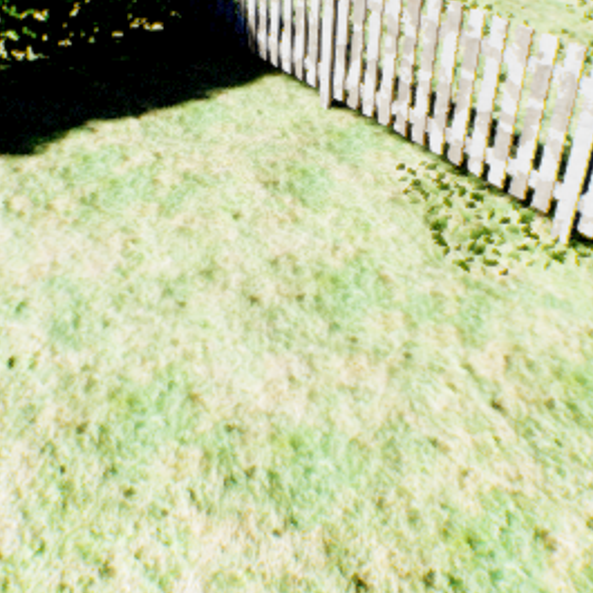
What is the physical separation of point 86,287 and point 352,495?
2.10 m

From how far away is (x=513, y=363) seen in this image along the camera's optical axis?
4231 mm

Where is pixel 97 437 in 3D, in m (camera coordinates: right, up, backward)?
(-1.00, -0.66, -3.77)

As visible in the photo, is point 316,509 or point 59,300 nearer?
point 316,509

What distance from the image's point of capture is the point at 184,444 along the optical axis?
376 centimetres

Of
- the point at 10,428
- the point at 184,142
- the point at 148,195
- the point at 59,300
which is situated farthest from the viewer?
the point at 184,142

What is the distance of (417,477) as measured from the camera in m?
3.68

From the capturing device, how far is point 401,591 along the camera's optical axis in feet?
10.8

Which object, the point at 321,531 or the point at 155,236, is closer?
the point at 321,531

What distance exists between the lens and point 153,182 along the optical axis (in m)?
5.49

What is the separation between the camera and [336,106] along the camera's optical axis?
6539 millimetres

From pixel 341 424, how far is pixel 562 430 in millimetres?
1124

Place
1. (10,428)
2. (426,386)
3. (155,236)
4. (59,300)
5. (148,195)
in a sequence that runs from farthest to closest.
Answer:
(148,195)
(155,236)
(59,300)
(426,386)
(10,428)

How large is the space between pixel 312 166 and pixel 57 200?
2.00 meters

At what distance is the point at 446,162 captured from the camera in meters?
5.84

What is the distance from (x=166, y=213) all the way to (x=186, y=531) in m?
2.43

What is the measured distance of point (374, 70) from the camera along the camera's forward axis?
227 inches

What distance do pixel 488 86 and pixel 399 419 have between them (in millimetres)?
2471

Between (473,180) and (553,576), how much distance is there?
304 centimetres

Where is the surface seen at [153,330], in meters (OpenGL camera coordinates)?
(-0.85, -0.16, -4.33)

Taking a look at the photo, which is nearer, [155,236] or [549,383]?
[549,383]

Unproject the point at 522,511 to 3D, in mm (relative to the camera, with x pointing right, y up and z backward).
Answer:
(1019, -922, -3575)

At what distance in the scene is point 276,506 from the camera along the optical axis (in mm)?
3540
